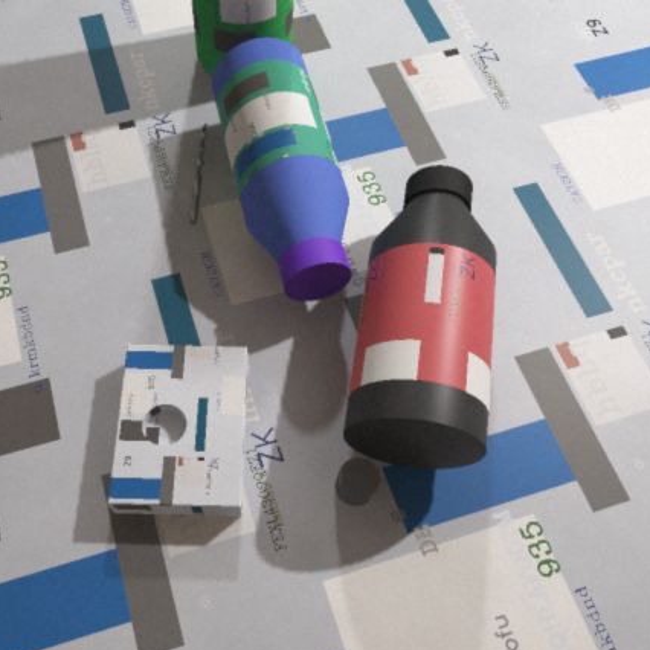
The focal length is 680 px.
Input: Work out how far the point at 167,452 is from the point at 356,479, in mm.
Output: 76 millimetres
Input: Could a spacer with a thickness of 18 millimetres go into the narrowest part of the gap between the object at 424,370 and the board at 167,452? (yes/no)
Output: yes
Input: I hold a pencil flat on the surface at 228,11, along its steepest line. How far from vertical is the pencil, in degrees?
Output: 0 degrees
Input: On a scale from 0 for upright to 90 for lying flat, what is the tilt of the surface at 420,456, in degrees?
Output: 0 degrees
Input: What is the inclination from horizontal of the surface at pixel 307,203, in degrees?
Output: 25 degrees
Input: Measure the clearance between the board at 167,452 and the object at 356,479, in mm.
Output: 38 millimetres
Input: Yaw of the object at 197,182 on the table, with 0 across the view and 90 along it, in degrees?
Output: 89 degrees
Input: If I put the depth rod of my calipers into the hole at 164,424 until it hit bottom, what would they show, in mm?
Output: 8 millimetres
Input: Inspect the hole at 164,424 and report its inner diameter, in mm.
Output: 18 millimetres
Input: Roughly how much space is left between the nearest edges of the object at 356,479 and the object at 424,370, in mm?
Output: 4 millimetres
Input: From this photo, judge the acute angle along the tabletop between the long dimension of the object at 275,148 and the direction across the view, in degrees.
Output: 76 degrees
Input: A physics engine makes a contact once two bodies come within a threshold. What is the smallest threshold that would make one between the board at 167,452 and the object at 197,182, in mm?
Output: 74 millimetres
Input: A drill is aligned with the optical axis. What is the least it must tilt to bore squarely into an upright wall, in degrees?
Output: 61 degrees
